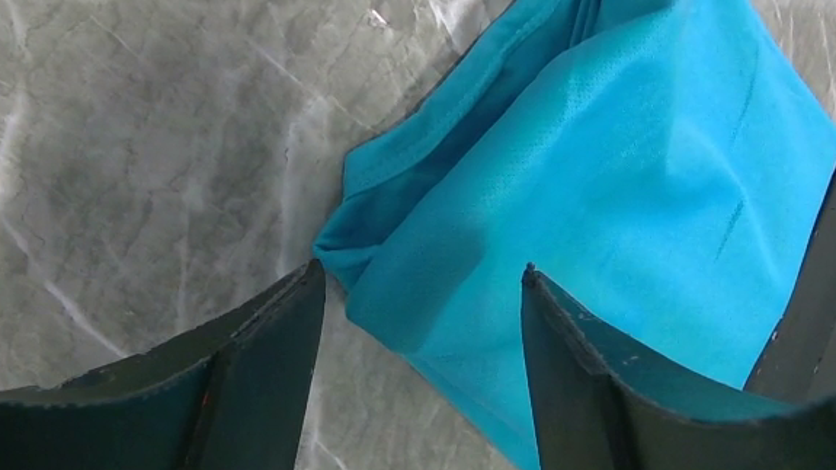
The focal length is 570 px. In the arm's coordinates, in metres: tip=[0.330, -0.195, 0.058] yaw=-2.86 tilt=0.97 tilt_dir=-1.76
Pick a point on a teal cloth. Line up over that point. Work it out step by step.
Teal cloth: pixel (625, 140)
Going straight down, the gripper lands at: (379, 268)
Gap right in the picture ~ 0.078 m
Gap up in the picture ~ 0.040 m
Picture right, in the arm's axes = (cos(yaw), sin(yaw)) = (cos(-2.86), sin(-2.86)) = (-0.961, -0.278)
Picture up, in the arm's axes = (-sin(yaw), cos(yaw)) = (0.278, -0.961)
Move = gap right * picture right + gap up * picture up = 0.078 * (-0.961, -0.278) + 0.040 * (0.278, -0.961) = (-0.064, -0.060) m
Goal = tip + move = (0.330, -0.195) + (-0.064, -0.060) = (0.266, -0.255) m
Length of the move = sqrt((-0.064)**2 + (-0.060)**2) = 0.088 m
Already lined up (within 0.02 m)? 0.088 >= 0.02, so no
